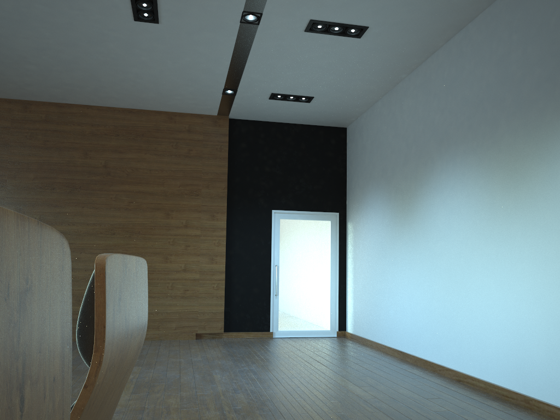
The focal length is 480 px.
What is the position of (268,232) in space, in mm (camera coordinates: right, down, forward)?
(-191, -4, 8271)

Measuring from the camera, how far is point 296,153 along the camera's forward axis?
848 centimetres

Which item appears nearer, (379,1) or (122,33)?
(379,1)

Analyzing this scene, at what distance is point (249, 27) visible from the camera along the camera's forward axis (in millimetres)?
5219

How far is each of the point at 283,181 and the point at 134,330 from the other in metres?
7.41

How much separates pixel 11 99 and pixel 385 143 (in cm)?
575

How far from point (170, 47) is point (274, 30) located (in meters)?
1.31

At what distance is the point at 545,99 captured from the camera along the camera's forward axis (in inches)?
156

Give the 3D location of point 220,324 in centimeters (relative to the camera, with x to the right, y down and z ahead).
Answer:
(-97, 150, 789)

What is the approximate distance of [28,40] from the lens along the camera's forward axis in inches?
220

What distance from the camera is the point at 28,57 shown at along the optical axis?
238 inches

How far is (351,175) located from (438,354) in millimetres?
3840

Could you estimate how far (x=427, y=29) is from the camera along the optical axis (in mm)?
5188

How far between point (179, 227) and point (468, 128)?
4.69 metres

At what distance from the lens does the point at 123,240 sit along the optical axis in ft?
25.2

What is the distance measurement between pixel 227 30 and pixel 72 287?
459 centimetres

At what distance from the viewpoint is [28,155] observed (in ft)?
24.6

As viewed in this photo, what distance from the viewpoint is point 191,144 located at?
26.3 feet

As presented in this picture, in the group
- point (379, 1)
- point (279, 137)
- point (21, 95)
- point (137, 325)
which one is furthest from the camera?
point (279, 137)

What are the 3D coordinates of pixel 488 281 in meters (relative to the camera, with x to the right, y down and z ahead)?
(1.98, 0.47, 4.61)

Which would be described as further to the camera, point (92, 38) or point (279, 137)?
point (279, 137)

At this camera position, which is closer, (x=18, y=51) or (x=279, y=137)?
(x=18, y=51)

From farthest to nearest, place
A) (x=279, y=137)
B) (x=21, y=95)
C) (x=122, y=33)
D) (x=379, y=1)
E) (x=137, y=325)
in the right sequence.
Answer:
(x=279, y=137), (x=21, y=95), (x=122, y=33), (x=379, y=1), (x=137, y=325)
